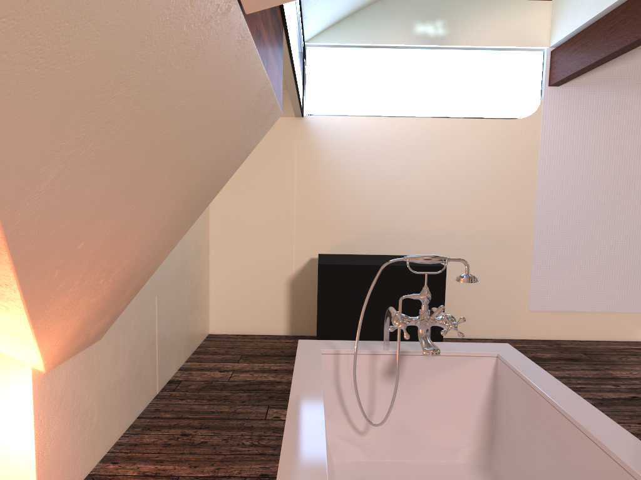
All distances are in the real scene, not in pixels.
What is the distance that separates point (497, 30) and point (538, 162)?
1.16 m

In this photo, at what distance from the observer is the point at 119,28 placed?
77 centimetres

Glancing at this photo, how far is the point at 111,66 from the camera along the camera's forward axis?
828 mm

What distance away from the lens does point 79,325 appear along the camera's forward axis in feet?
6.21

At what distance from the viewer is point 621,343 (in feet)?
16.0

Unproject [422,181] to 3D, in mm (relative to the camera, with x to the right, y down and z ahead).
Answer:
(877, -696, 4785)

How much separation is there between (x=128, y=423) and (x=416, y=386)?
1664 millimetres

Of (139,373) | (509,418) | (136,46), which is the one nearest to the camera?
(136,46)

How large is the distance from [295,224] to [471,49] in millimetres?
2115

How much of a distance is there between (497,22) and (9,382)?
451cm

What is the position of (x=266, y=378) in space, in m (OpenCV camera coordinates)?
(-0.36, 0.78, 3.73)

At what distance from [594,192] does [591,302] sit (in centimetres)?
96

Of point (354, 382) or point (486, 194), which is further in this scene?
point (486, 194)

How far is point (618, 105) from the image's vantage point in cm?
473

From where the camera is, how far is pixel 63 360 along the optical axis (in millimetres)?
2086

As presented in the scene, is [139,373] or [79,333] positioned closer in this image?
[79,333]

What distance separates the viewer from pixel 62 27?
66 centimetres

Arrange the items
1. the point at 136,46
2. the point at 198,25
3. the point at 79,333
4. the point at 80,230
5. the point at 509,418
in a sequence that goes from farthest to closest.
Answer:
the point at 79,333, the point at 509,418, the point at 80,230, the point at 198,25, the point at 136,46

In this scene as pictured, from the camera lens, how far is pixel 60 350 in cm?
192

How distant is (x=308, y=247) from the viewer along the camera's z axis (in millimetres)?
4845

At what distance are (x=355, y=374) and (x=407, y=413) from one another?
0.93 feet

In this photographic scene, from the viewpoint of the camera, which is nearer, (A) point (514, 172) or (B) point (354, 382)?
(B) point (354, 382)

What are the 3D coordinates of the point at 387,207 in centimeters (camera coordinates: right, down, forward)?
(58, -48, 480)
